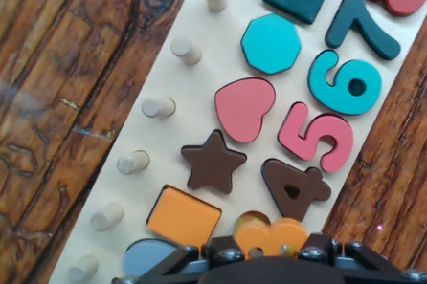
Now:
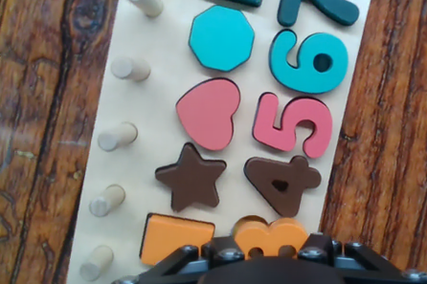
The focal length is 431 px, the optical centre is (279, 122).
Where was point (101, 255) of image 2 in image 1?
[113, 212]
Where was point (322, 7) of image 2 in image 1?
[367, 38]
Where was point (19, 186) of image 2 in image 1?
[55, 131]
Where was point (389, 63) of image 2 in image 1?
[417, 104]
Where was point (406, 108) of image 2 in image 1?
[424, 149]
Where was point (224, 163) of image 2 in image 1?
[245, 156]
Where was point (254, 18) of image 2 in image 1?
[304, 33]
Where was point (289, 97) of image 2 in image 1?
[319, 111]
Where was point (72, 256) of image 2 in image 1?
[85, 207]
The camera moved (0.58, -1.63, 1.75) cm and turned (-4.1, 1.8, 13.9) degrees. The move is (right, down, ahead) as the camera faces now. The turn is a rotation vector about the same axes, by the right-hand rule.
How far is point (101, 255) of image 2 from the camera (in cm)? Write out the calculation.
In image 1: (113, 212)
Lens distortion: small
With the camera's turn undone = (113, 212) rotated by (4.1, -1.8, -13.9) degrees = (123, 220)
Parallax in y = 220 - 255 = -35 px
Pixels from centre = 220 - 122 = 98 px
Depth = (focal length × move down - pixels from centre × move ahead) / parallax = (431 × (-1.63) - 98 × 1.75) / (-35) = (-702.53 - 171.5) / (-35) = -874.03 / (-35) = 25.0 cm
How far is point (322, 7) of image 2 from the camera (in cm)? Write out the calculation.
In image 1: (367, 38)
Lens distortion: small
With the camera's turn undone = (367, 38) rotated by (4.1, -1.8, -13.9) degrees = (328, -11)
Parallax in y = -11 - 7 = -18 px
Pixels from centre = -11 - 122 = -133 px
Depth = (focal length × move down - pixels from centre × move ahead) / parallax = (431 × (-1.63) - (-133) × 1.75) / (-18) = (-702.53 - (-232.75)) / (-18) = -469.78 / (-18) = 26.1 cm
